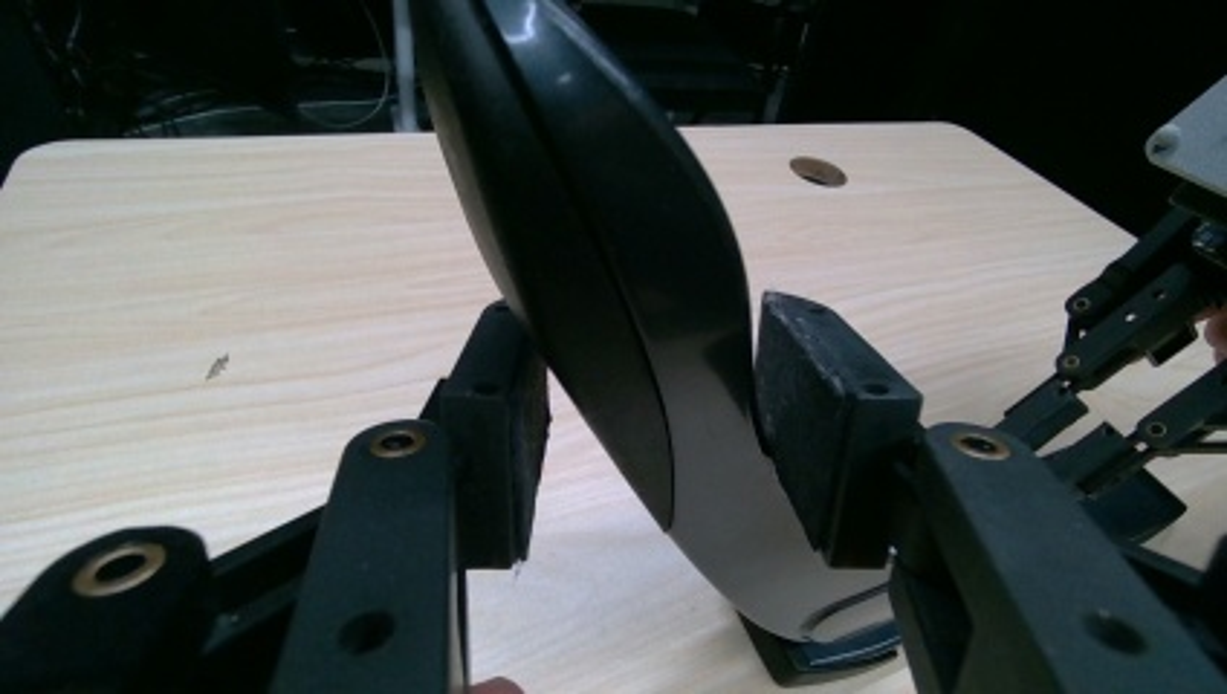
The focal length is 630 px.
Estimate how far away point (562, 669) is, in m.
0.217
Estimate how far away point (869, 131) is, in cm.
61.3
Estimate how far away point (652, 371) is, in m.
0.084
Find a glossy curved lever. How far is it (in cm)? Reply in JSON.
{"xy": [594, 209], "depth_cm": 7.0}
